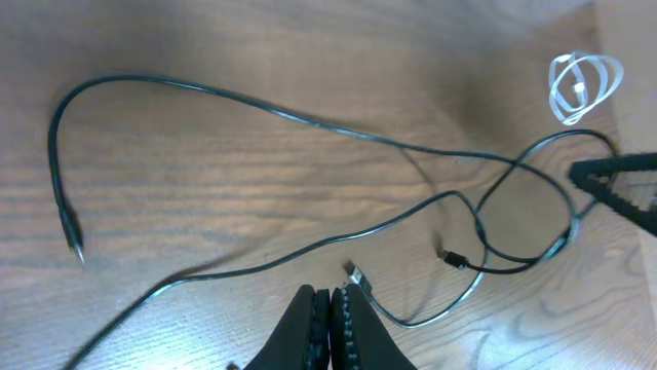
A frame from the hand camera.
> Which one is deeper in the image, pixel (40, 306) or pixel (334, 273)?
pixel (334, 273)
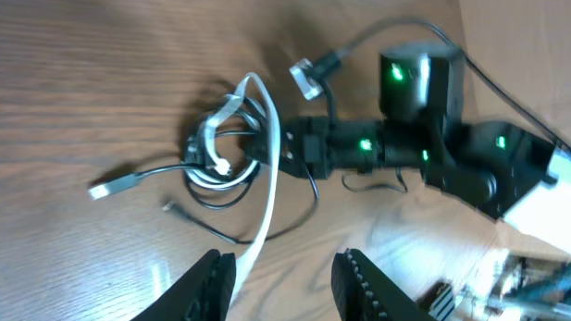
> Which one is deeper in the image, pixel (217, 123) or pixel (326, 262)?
pixel (326, 262)
